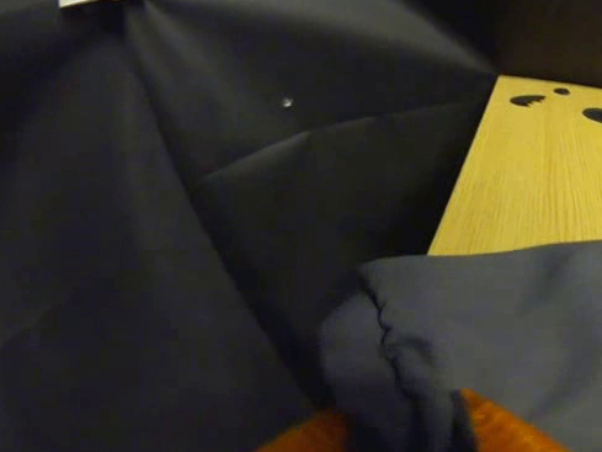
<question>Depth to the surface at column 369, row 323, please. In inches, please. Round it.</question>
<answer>around 6 in</answer>
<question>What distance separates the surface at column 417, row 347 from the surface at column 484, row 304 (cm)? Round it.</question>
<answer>around 5 cm</answer>
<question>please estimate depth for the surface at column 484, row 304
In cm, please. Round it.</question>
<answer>around 16 cm</answer>
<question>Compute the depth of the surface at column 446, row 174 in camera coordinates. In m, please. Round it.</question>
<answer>around 0.55 m</answer>
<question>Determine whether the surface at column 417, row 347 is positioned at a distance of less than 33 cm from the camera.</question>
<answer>yes</answer>
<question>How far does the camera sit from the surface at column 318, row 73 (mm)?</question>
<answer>around 471 mm</answer>
